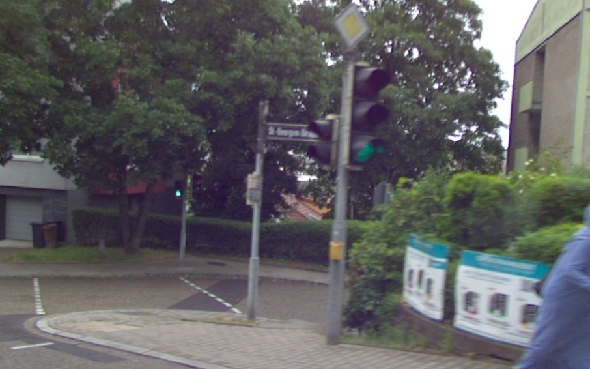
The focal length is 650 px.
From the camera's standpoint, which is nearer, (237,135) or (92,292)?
(92,292)

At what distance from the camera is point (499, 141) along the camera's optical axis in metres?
35.2

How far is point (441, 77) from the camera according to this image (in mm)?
37811

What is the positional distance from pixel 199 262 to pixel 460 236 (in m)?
15.6

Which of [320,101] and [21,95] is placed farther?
[320,101]

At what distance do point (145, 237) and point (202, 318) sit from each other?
1196cm

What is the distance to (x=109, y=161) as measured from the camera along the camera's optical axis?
1951cm

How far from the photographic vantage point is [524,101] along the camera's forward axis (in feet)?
93.5

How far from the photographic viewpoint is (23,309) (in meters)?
13.3

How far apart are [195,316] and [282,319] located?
2066 millimetres

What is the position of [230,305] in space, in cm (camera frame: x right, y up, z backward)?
(-158, -288, -1580)

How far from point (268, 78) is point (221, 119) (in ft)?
7.71

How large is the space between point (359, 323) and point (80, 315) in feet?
20.7

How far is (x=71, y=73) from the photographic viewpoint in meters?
22.6

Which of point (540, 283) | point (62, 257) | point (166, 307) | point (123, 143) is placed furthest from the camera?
point (62, 257)

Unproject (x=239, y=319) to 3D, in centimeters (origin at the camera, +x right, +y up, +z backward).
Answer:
(-121, -286, -1413)

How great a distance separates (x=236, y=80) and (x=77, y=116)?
17.3 feet

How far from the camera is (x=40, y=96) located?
18.2 m

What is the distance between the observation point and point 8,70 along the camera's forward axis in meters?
18.1

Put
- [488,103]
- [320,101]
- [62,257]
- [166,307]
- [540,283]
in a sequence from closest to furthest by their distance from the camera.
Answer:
[540,283] → [166,307] → [320,101] → [62,257] → [488,103]

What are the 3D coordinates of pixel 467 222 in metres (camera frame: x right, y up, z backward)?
(2.35, -0.50, -8.77)

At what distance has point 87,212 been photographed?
91.9 feet

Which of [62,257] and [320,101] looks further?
[62,257]
